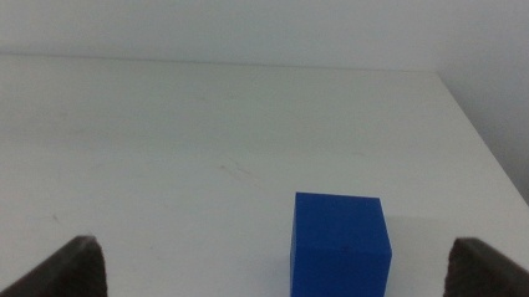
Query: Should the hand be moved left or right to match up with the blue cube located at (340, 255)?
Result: I'd say right.
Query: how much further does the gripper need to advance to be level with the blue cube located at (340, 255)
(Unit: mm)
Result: Around 147 millimetres to go.
